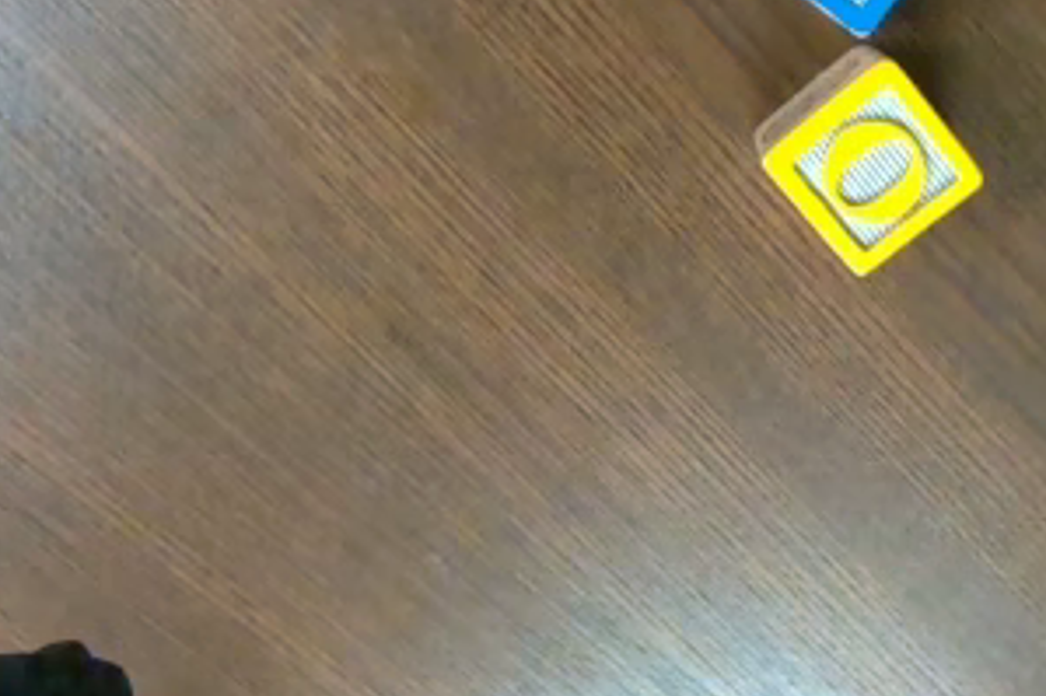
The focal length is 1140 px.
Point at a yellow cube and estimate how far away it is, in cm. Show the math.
Position in the image: (865, 159)
Edges: (809, 89), (922, 231)
Apparent size = sqrt((922 - 809)^2 + (231 - 89)^2) = 181 px
Real size ≈ 3.4 cm
Distance = focal length * real size / apparent size = 1140 * 3.4 / 181 = 21.4 cm
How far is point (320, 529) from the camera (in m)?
0.268
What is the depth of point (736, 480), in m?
0.263
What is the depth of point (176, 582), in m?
0.274
